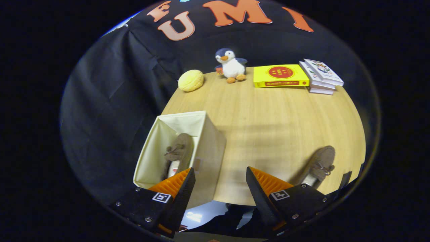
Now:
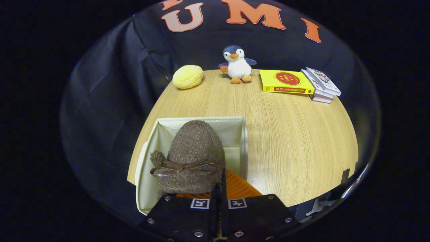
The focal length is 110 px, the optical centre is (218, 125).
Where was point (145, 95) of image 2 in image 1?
[160, 98]
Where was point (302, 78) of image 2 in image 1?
[297, 70]
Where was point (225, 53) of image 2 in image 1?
[216, 56]
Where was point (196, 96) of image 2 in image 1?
[197, 97]
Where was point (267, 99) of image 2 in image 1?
[257, 95]
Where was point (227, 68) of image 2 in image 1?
[222, 69]
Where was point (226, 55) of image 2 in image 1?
[218, 58]
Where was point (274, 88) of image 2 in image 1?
[265, 83]
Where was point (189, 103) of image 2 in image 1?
[191, 103]
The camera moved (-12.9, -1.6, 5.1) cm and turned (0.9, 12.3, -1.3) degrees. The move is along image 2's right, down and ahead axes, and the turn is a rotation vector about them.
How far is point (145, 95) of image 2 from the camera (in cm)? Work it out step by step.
Same point in image 1: (160, 98)
Lens distortion: too large to triangulate
Depth by eye ≈ 73.3 cm
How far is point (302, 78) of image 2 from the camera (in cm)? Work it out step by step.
Same point in image 1: (297, 70)
Lens distortion: too large to triangulate
Depth by eye ≈ 39.7 cm
